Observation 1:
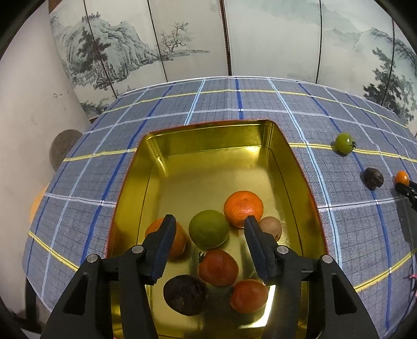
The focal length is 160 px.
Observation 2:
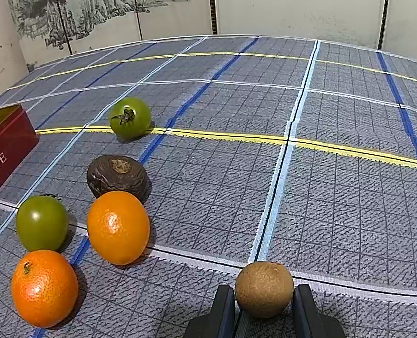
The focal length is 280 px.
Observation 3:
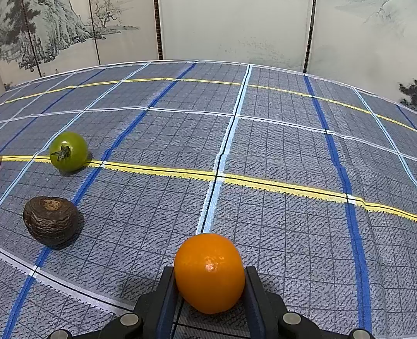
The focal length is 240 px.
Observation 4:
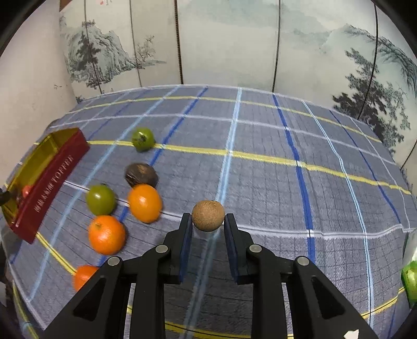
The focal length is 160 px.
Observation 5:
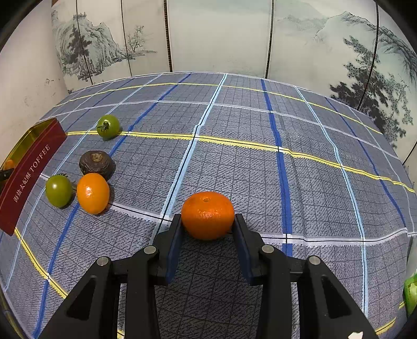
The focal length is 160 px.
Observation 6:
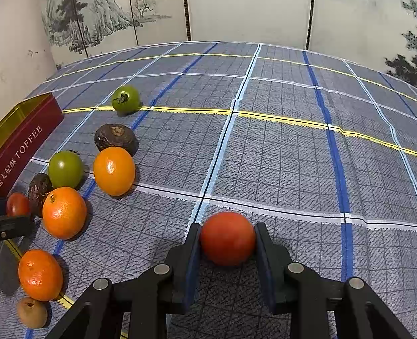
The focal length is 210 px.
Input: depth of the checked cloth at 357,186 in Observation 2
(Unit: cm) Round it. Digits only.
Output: 16
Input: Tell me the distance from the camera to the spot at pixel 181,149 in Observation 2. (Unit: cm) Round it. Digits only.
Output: 22
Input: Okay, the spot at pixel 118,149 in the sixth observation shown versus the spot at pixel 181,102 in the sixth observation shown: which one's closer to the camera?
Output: spot at pixel 118,149 in the sixth observation shown
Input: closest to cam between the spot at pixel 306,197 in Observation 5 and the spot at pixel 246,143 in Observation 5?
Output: spot at pixel 306,197 in Observation 5
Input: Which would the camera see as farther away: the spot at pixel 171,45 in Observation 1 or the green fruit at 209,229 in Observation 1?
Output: spot at pixel 171,45 in Observation 1
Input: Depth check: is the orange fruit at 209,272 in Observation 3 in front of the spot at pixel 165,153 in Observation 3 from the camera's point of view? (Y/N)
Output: Y
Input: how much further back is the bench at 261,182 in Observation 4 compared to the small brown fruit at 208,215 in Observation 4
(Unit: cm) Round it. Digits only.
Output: 8
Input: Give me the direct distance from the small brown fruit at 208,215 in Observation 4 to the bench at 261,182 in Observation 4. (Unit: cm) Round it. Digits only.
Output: 11
